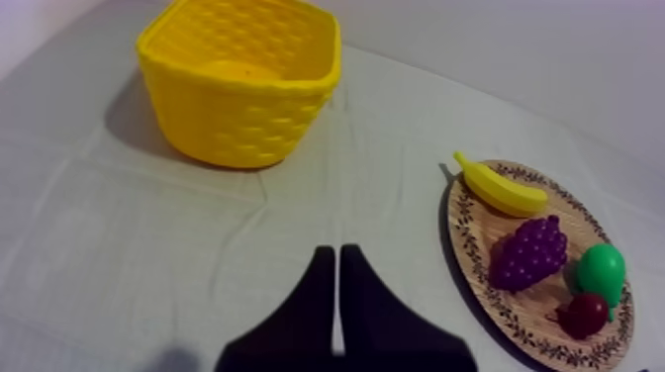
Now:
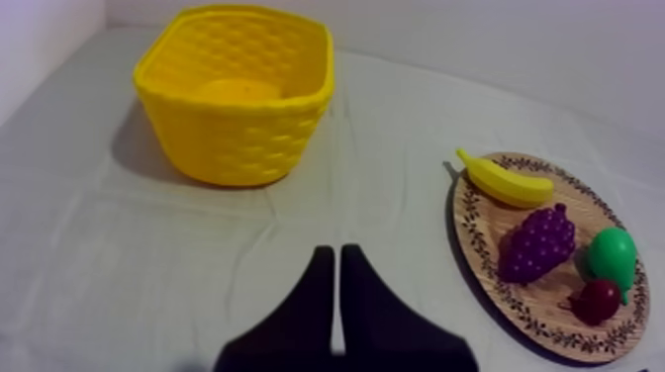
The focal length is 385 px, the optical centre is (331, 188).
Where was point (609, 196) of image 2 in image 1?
[599, 214]
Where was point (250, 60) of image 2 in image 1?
[254, 44]
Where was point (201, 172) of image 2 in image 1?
[195, 149]
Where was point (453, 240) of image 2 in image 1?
[446, 242]
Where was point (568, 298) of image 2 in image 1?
[556, 310]
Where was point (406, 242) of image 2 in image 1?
[398, 240]
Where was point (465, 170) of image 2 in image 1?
[461, 174]
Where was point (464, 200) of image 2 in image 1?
[458, 203]
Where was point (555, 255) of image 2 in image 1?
[547, 265]
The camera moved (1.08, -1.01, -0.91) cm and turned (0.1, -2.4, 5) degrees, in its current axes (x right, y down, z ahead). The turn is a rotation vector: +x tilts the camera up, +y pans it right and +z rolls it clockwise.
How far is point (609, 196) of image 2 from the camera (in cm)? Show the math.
Match in image 1: (599, 214)
Lens distortion: too large to triangulate
Depth ~ 53.1 cm
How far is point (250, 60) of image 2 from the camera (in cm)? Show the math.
Match in image 1: (254, 44)
Lens distortion: too large to triangulate
Depth ~ 49.6 cm
